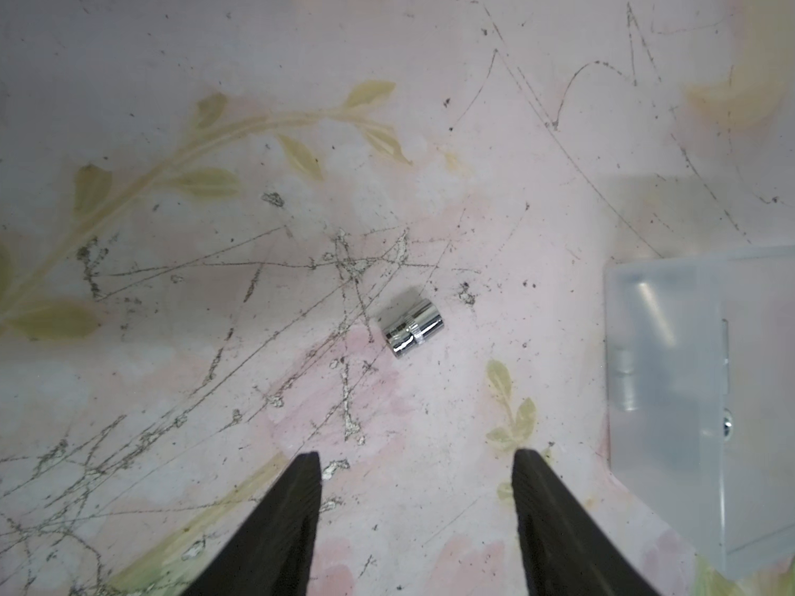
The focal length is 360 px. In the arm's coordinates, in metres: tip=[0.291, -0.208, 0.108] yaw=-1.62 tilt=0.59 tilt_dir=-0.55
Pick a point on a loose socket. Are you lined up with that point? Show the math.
Loose socket: at (414, 328)
Spot straight below the gripper: (361, 383)
Offset right in the picture ≈ 0.023 m
Offset up in the picture ≈ 0.027 m
Picture right, in the arm's axes = (cos(yaw), sin(yaw)) = (cos(-1.62), sin(-1.62)) = (-0.049, -0.999)
Picture up, in the arm's axes = (-sin(yaw), cos(yaw)) = (0.999, -0.049)
Move = offset right * picture right + offset up * picture up = 0.023 * (-0.049, -0.999) + 0.027 * (0.999, -0.049) = (0.026, -0.024) m
Target = tip + move = (0.291, -0.208) + (0.026, -0.024) = (0.317, -0.232) m
Distance to move = sqrt(0.026^2 + (-0.024)^2) = 0.035 m
Lined up (within 0.02 m)? 0.035 >= 0.02, so no
